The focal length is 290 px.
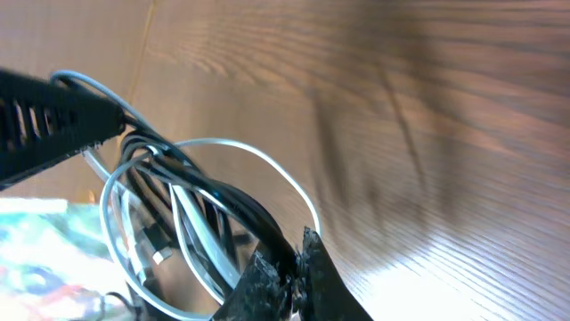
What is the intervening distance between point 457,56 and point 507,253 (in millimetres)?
122

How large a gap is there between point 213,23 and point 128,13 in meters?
0.422

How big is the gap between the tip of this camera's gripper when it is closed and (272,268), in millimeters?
20

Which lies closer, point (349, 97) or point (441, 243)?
point (441, 243)

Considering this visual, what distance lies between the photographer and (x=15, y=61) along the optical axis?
0.652 metres

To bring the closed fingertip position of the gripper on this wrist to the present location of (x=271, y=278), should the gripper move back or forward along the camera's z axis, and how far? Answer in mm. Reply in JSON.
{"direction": "back", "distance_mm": 24}

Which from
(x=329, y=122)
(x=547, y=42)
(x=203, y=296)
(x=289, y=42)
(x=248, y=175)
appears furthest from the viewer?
(x=203, y=296)

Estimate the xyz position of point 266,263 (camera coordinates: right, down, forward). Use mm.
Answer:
(-4, 28, 78)

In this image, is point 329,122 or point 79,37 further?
point 79,37

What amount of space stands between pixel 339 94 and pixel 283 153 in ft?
0.278

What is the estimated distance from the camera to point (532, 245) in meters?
0.148

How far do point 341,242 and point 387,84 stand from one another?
13.0 centimetres

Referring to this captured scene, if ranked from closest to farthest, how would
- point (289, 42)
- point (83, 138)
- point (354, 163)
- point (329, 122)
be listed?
point (83, 138)
point (354, 163)
point (329, 122)
point (289, 42)

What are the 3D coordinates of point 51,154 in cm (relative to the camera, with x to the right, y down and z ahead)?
(-9.8, -0.2, 12.2)

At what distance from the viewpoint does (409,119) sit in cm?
20.5

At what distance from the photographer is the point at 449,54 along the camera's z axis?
190mm

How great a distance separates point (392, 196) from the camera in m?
0.207

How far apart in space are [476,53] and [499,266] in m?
0.126

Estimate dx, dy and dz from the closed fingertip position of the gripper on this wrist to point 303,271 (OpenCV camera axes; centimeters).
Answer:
(0.6, -0.4, -1.6)

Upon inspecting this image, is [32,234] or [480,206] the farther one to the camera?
[32,234]

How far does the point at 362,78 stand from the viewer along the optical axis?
0.783 feet

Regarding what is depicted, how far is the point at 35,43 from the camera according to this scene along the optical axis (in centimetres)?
65.9

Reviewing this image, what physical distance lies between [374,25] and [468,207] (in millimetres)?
158

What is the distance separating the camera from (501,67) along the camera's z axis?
16.7 cm

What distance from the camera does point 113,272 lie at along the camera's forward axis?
97.0 cm

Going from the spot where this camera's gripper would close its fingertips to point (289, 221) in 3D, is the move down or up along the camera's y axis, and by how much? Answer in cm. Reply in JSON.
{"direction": "down", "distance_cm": 2.6}

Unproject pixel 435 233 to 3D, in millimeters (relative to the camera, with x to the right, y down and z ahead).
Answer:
(97, 47, 183)
